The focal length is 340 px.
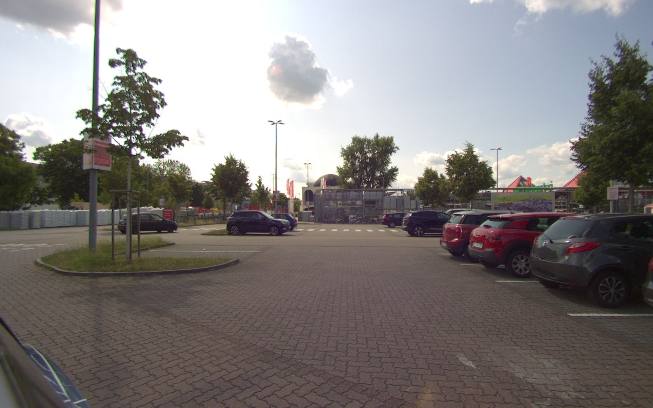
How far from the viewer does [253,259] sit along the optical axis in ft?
36.1

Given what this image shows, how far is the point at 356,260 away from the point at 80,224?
133 feet

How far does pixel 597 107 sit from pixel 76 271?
51.0ft

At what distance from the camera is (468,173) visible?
23.1 m

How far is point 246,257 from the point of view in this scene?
11.5m

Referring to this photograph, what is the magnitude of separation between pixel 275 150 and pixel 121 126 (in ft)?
107

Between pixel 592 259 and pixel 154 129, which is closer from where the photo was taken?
pixel 592 259

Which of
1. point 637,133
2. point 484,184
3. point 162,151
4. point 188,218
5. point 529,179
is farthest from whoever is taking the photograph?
point 529,179

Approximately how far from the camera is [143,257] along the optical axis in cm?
1020

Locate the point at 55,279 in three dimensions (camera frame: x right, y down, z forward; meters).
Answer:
(-5.97, 1.67, 7.61)

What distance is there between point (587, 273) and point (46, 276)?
35.8ft

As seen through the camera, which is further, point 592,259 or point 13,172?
point 13,172

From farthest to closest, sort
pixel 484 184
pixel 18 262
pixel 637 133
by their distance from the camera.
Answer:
pixel 484 184 > pixel 18 262 > pixel 637 133

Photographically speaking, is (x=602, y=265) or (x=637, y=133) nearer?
(x=602, y=265)

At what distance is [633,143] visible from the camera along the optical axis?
9.85 m

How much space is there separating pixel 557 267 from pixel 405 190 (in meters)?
41.8

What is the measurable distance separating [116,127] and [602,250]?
10891mm

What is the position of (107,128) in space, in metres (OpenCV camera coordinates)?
(-5.90, -2.01, 9.37)

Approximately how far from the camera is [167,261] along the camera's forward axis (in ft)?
31.7

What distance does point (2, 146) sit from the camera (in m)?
73.4

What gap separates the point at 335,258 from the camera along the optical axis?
11.3 metres

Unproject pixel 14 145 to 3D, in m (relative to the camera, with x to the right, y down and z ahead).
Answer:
(-67.00, -12.29, 74.10)

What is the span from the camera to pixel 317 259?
1116 cm
